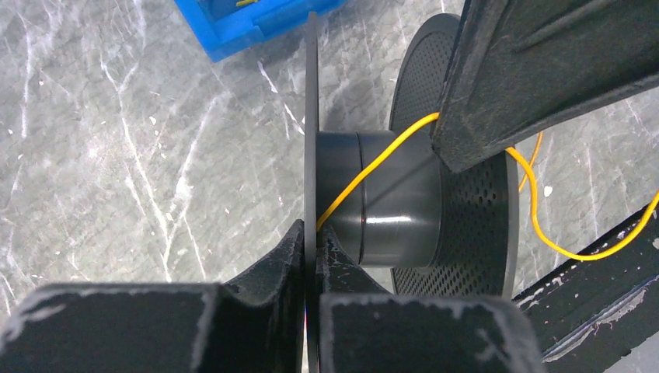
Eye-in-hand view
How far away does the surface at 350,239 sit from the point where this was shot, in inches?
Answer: Its depth is about 6.5in.
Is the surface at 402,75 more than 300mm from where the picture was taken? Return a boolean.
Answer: false
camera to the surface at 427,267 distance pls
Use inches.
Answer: About 7.0in from the camera.
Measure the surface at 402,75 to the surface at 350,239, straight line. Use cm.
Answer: They're about 12.0cm apart.
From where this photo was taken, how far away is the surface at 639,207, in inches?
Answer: Maybe 13.3in.
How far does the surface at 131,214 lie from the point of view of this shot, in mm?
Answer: I'd say 284mm.
